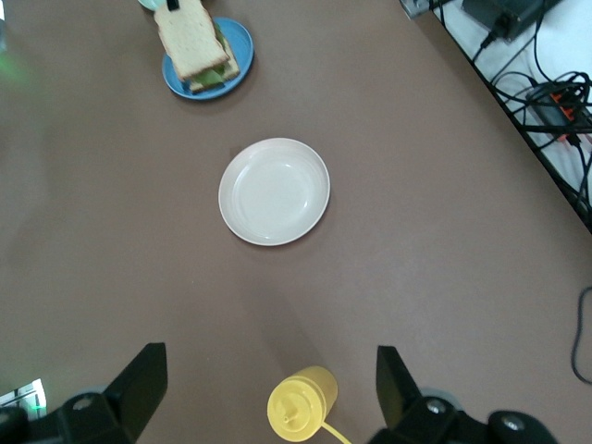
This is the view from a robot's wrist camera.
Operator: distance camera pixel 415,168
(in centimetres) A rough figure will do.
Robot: I'd estimate 60 cm.
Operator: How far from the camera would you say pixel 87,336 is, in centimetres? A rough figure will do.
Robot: Roughly 64 cm.
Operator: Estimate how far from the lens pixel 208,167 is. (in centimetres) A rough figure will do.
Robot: It's about 69 cm away.
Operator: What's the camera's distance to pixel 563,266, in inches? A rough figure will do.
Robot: That's 20 in.
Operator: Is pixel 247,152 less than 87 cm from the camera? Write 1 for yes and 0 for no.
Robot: 1
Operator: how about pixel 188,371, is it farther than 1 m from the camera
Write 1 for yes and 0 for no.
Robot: 0
